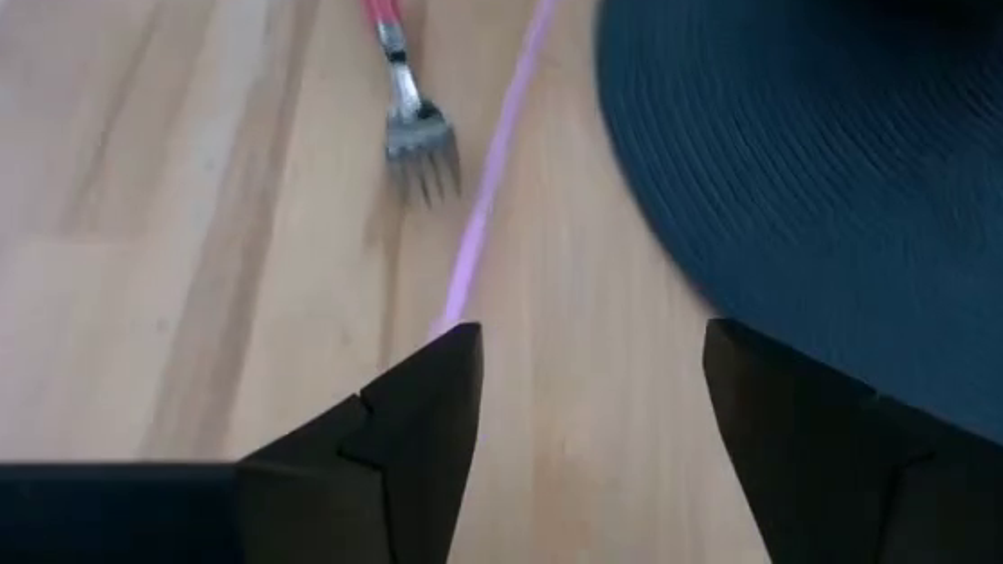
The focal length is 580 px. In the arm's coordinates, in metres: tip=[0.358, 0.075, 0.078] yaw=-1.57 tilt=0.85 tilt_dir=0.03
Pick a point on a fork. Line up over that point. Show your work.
Fork: pixel (418, 130)
Going straight down, the gripper lands at: (575, 424)
Offset right in the image ≈ -0.058 m
Offset up in the image ≈ 0.108 m
Image right, in the arm's axes = (cos(yaw), sin(yaw)) = (cos(-1.57), sin(-1.57)) = (0.001, -1.000)
Image up, in the arm's axes = (-sin(yaw), cos(yaw)) = (1.000, 0.001)
Move = offset right · image right + offset up · image up = -0.058 · (0.001, -1.000) + 0.108 · (1.000, 0.001) = (0.108, 0.058) m
Target = tip + move = (0.358, 0.075) + (0.108, 0.058) = (0.466, 0.133) m
Length of the move = √(0.108² + 0.058²) = 0.123 m
Already lined up (within 0.02 m)? 0.123 ≥ 0.02, so no
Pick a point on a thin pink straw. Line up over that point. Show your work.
Thin pink straw: pixel (474, 233)
Going straight down, the gripper lands at: (575, 424)
Offset right in the image ≈ -0.035 m
Offset up in the image ≈ 0.065 m
Image right, in the arm's axes = (cos(yaw), sin(yaw)) = (cos(-1.57), sin(-1.57)) = (0.001, -1.000)
Image up, in the arm's axes = (-sin(yaw), cos(yaw)) = (1.000, 0.001)
Move = offset right · image right + offset up · image up = -0.035 · (0.001, -1.000) + 0.065 · (1.000, 0.001) = (0.065, 0.035) m
Target = tip + move = (0.358, 0.075) + (0.065, 0.035) = (0.423, 0.110) m
Length of the move = √(0.065² + 0.035²) = 0.074 m
Already lined up (within 0.02 m)? 0.074 ≥ 0.02, so no
